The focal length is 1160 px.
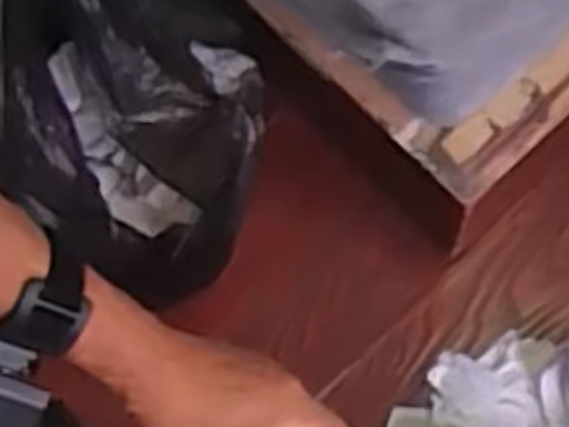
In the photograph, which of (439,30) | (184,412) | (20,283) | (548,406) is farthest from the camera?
(548,406)

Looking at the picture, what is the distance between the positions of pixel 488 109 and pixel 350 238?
0.884 ft

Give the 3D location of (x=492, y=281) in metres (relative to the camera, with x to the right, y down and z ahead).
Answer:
(0.255, 0.083, 1.416)

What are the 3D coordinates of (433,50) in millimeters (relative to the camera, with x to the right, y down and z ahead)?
(135, -147, 1055)

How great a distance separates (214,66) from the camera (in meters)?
1.317

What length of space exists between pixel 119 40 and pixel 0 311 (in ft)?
2.344

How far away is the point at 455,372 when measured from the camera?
1.394m

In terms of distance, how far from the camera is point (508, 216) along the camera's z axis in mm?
1421

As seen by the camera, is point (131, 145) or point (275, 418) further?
point (131, 145)

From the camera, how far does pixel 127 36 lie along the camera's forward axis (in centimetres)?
121.7

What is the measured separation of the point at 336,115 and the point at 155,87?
26.1 centimetres

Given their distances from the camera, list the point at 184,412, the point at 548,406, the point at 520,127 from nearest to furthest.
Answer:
the point at 184,412 < the point at 520,127 < the point at 548,406

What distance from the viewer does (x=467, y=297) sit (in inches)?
55.58

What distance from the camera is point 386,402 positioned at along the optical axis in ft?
4.555

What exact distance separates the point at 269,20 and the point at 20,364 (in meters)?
0.801

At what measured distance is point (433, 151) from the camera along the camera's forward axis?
1.227 meters

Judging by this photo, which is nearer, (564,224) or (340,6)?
(340,6)

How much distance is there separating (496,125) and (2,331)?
2.581 ft

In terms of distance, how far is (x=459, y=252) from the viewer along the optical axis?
140.4cm

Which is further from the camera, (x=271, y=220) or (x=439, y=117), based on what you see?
(x=271, y=220)

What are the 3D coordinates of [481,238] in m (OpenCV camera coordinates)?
(0.241, 0.030, 1.421)

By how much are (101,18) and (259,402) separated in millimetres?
682

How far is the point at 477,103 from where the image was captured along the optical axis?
1.190 metres
